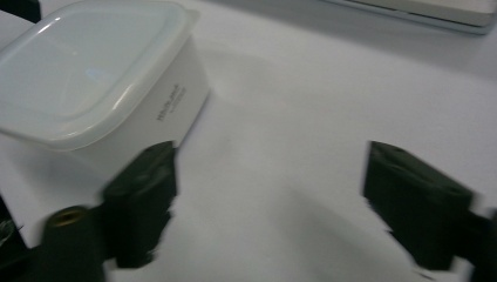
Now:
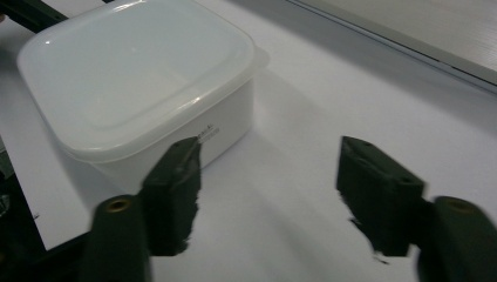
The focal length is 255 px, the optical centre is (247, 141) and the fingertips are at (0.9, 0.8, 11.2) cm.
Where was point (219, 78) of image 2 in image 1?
[161, 48]
